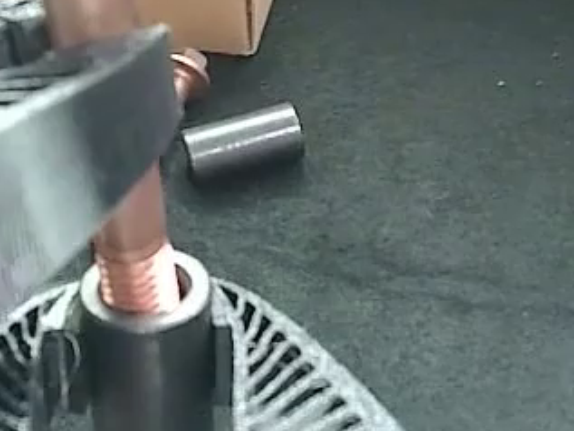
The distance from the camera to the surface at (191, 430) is 125 mm.
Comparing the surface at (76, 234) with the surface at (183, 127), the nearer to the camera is the surface at (76, 234).
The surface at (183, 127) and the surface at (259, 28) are 52 mm apart.
